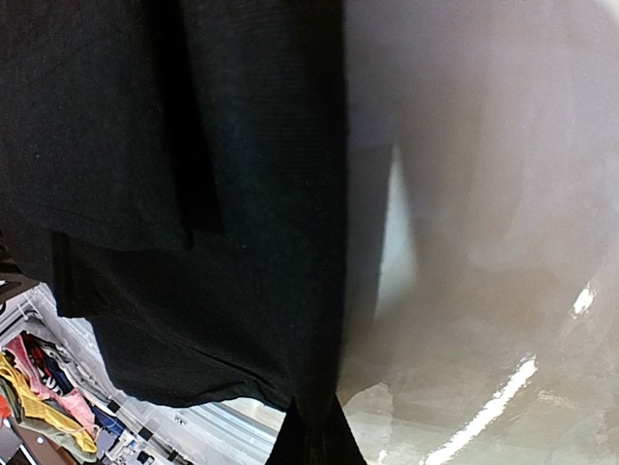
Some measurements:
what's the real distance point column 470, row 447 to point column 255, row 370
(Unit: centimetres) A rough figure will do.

7 cm

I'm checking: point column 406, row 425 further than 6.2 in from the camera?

no

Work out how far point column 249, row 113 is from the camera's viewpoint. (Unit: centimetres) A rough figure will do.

5 cm

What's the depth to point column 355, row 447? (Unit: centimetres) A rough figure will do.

6 cm

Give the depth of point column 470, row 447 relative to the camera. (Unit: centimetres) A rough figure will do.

8 cm

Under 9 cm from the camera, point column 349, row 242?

yes

